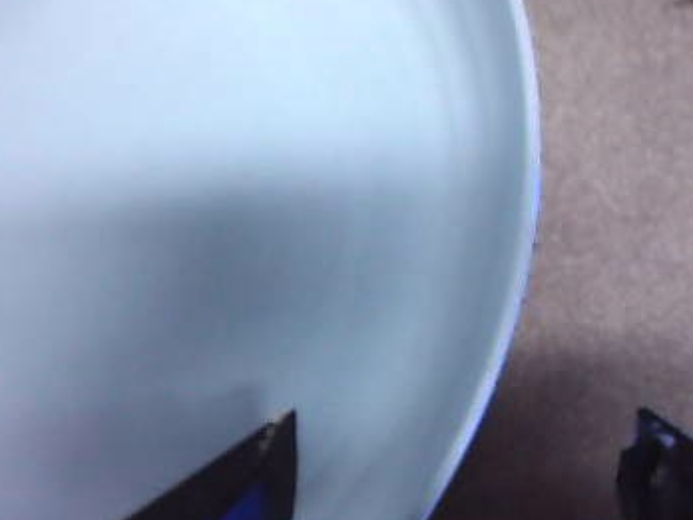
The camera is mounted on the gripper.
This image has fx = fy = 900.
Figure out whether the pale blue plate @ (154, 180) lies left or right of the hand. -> Left.
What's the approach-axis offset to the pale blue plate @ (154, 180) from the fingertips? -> 7.4 centimeters.
